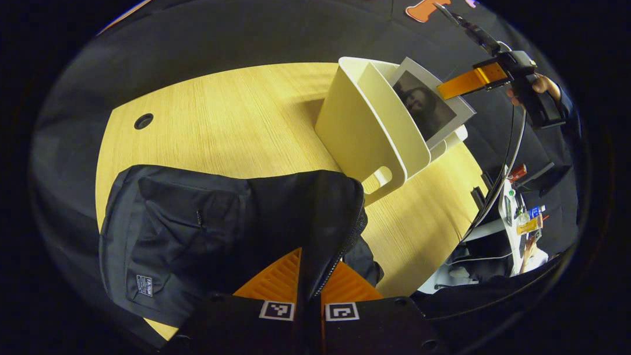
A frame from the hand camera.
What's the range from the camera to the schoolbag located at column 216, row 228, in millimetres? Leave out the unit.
255
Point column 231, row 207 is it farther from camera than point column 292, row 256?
Yes.
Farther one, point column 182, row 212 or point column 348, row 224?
point column 182, row 212
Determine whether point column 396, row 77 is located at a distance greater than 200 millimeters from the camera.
Yes.
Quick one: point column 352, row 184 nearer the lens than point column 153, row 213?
Yes.
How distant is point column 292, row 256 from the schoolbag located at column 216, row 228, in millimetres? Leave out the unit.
195
